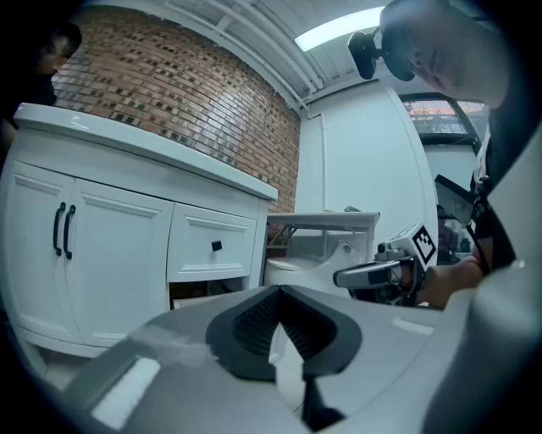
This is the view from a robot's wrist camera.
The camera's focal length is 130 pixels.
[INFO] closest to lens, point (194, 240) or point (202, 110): point (194, 240)
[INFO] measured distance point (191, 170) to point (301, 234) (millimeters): 1164
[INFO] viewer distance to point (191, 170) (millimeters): 314
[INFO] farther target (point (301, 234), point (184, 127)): point (301, 234)
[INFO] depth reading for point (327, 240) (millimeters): 1133
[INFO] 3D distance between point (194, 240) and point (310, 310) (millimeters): 365
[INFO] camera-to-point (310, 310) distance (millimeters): 69
